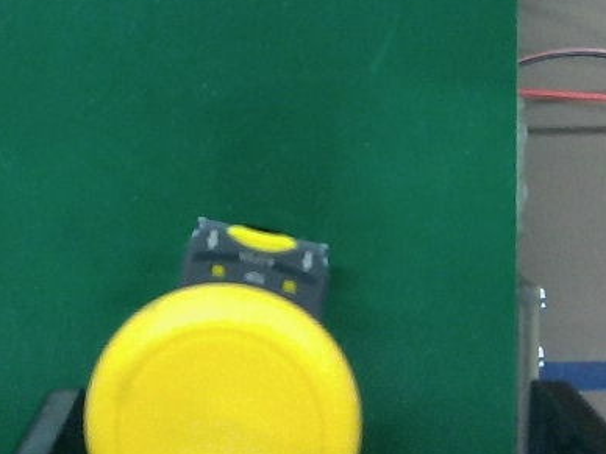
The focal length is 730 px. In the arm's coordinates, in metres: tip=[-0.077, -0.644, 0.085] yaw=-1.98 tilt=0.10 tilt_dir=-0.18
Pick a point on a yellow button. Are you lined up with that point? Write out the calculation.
Yellow button: at (224, 411)
Where the gripper would land: (303, 399)
Offset right in the picture ~ -0.016 m
Offset up in the picture ~ 0.009 m
Picture right, in the arm's axes = (cos(yaw), sin(yaw)) = (cos(-1.98), sin(-1.98)) = (-0.398, -0.917)
Picture up, in the arm's axes = (-sin(yaw), cos(yaw)) = (0.917, -0.398)
Move = offset right * picture right + offset up * picture up = -0.016 * (-0.398, -0.917) + 0.009 * (0.917, -0.398) = (0.015, 0.011) m
Goal = tip + move = (-0.077, -0.644) + (0.015, 0.011) = (-0.062, -0.633) m
Length of the move = sqrt(0.015**2 + 0.011**2) = 0.019 m
Lined up (within 0.02 m)? 0.019 < 0.02, so yes
